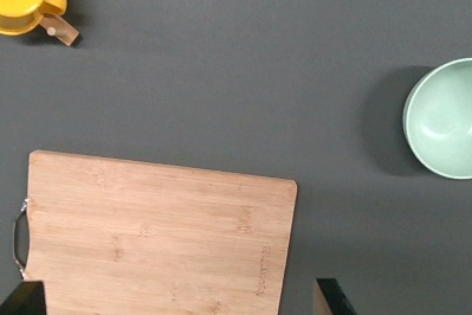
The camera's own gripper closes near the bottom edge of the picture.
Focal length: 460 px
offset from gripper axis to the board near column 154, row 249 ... 0.06 metres to the left / 0.12 metres down.
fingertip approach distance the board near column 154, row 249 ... 0.41 metres.
